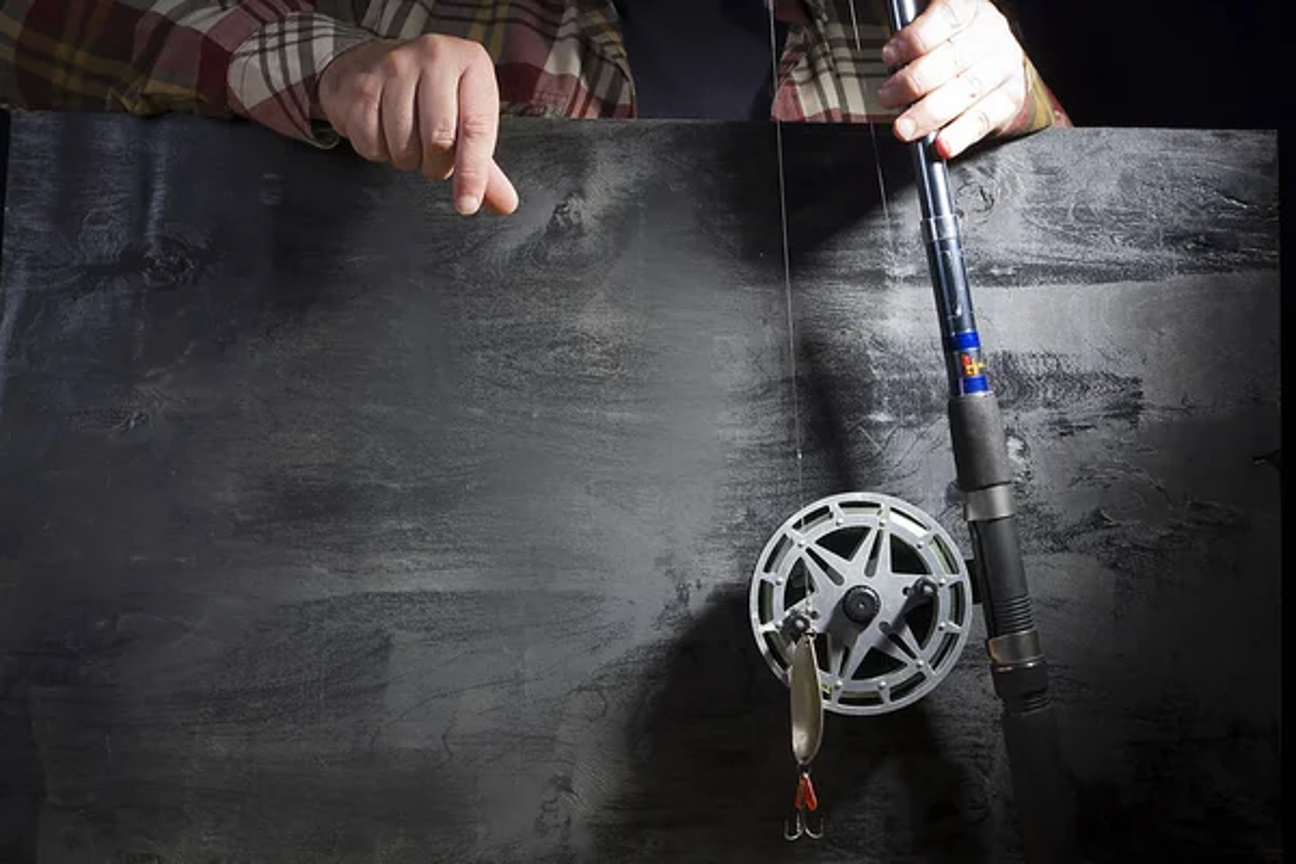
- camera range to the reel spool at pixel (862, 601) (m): 1.123
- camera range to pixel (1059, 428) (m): 1.183
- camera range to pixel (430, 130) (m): 1.084
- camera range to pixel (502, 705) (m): 1.145
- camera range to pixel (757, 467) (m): 1.164
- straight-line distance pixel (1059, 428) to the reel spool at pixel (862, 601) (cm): 16.5
